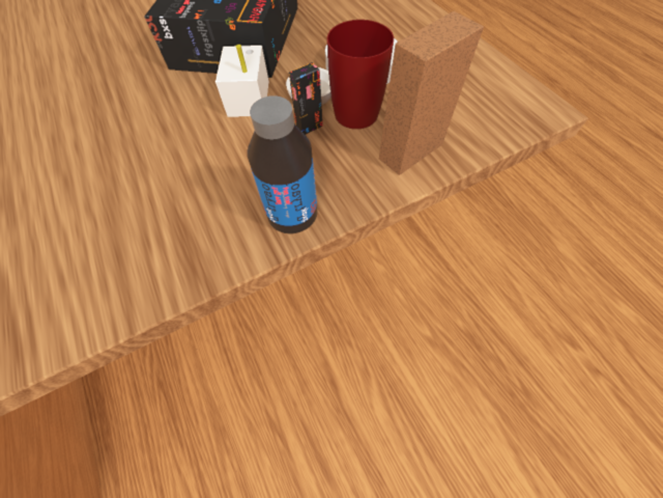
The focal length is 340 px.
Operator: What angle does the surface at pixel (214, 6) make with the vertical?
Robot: 90°
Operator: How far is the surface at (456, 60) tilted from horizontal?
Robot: 90°
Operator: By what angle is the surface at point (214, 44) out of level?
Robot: 90°
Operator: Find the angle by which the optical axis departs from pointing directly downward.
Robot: 29°
